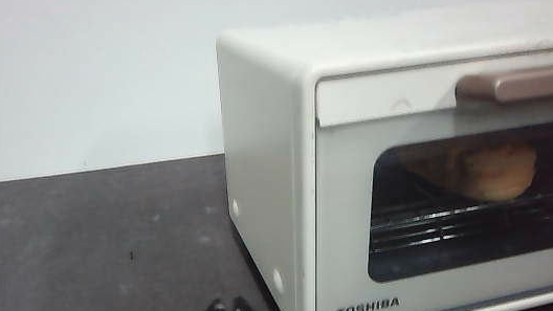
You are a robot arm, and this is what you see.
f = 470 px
- camera to the handle distance pls
Round it.
- Close to 22 cm.
- Which direction and how far sideways to align the fingertips with the handle? Round it.
- 14 cm to the right, more or less.
- Which way, up or down in its own camera frame, should the end effector shift to point directly at the handle?
- Up, in the image.
